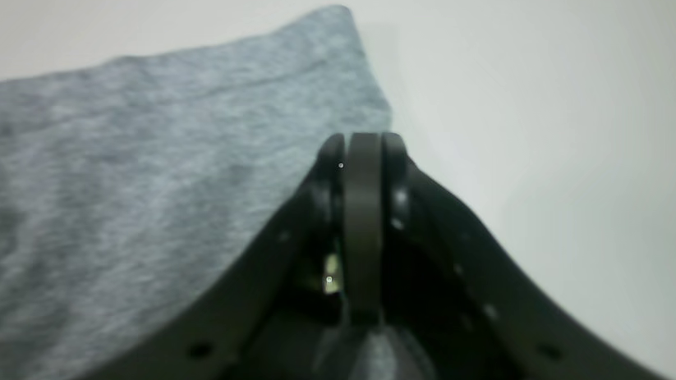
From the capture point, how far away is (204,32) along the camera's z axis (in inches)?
6.96

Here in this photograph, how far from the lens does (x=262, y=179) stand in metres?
0.16

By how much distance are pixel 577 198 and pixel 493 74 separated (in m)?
0.06

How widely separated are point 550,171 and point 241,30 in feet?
0.42

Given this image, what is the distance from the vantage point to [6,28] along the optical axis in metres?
0.18

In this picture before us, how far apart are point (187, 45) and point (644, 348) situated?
0.643 ft

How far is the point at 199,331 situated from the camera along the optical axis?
65mm

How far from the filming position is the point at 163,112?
0.17 metres

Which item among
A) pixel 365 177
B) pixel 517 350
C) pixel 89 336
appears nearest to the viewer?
pixel 517 350

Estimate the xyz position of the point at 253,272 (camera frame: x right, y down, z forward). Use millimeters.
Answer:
(-14, 14, 77)

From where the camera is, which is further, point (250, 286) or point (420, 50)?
point (420, 50)

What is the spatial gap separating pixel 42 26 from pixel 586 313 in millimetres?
219

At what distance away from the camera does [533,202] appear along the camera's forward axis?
6.17 inches

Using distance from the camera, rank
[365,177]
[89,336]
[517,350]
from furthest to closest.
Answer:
[89,336], [365,177], [517,350]

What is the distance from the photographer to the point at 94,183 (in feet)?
0.53

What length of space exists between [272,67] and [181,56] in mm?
33

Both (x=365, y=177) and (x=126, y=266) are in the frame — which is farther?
(x=126, y=266)

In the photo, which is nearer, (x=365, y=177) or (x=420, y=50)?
(x=365, y=177)

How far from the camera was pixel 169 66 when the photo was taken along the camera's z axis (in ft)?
0.56

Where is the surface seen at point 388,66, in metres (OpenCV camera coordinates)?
(0.020, -0.047, 0.172)

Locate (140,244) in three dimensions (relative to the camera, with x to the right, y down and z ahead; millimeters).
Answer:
(-62, 18, 153)

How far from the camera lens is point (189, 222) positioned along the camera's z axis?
0.15 meters

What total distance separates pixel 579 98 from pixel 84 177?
0.18m
